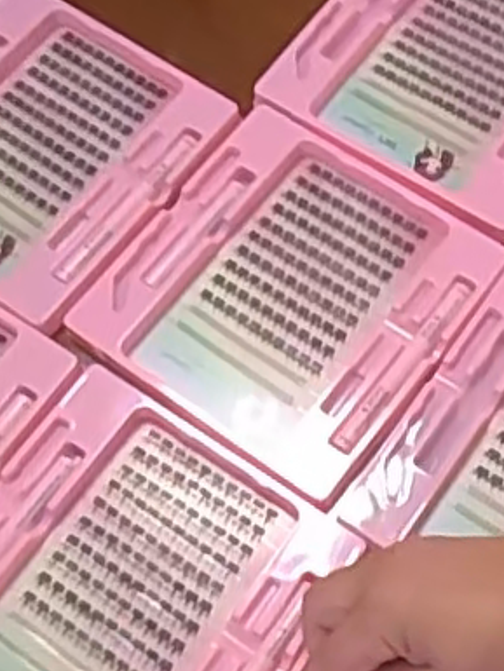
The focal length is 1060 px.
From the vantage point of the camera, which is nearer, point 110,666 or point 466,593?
point 466,593

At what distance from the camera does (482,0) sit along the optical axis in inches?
28.61

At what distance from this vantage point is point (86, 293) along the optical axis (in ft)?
2.097

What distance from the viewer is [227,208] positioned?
0.660 m

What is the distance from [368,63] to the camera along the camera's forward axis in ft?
2.321

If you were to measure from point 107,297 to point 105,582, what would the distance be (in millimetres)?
168

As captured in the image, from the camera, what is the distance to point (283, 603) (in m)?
0.546

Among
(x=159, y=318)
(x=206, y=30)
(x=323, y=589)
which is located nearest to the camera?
(x=323, y=589)

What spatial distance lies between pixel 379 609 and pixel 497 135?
34.5cm

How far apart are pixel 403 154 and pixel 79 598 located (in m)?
0.336

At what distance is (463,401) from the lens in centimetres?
58.8

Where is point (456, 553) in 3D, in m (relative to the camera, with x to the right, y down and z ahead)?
(0.091, 0.097, 0.464)

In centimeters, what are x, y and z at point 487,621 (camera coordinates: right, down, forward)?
(9.7, 11.9, 43.1)

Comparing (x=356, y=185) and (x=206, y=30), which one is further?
(x=206, y=30)

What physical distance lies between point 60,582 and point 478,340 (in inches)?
10.55

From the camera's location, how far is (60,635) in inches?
22.14

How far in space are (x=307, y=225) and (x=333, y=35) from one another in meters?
0.142

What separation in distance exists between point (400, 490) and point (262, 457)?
0.258 ft

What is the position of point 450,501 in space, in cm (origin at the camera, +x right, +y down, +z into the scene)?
(10.9, 9.1, 57.4)

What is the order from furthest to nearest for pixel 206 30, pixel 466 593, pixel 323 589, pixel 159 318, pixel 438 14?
pixel 206 30 → pixel 438 14 → pixel 159 318 → pixel 323 589 → pixel 466 593

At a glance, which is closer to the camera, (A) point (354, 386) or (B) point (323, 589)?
(B) point (323, 589)

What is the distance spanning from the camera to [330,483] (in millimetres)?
572

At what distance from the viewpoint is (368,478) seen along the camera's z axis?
572 millimetres
